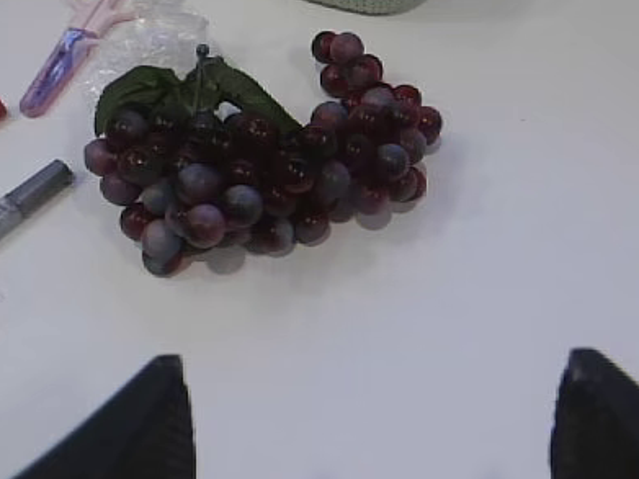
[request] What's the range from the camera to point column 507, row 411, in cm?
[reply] 35.1 centimetres.
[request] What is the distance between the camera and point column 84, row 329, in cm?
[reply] 37.8 centimetres.
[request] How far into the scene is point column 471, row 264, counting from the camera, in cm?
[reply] 39.5 centimetres.
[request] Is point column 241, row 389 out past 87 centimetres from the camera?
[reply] No.
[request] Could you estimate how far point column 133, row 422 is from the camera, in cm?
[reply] 9.7 centimetres.
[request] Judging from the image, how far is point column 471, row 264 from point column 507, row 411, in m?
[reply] 0.077 metres.
